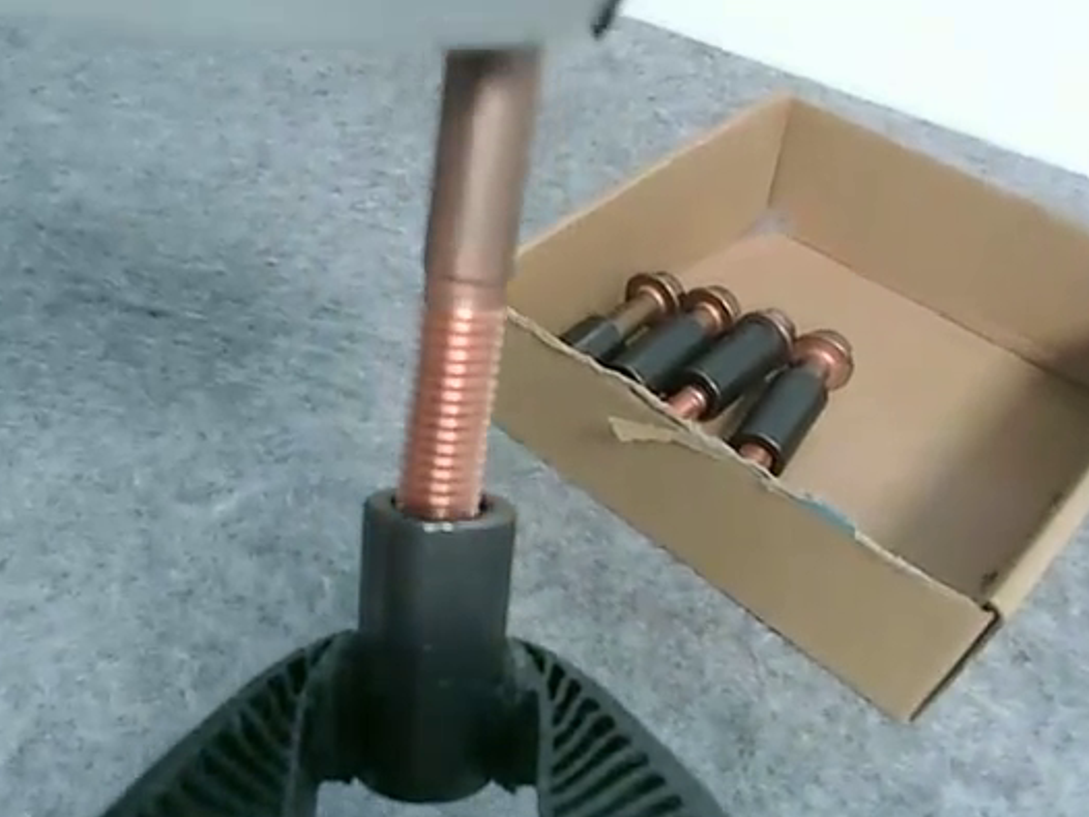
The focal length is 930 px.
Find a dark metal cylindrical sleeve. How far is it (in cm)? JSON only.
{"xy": [791, 406], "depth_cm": 27.4}
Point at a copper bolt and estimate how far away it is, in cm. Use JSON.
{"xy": [487, 116], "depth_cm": 9.5}
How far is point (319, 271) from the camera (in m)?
0.33
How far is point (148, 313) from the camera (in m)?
0.32
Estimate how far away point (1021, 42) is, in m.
0.38
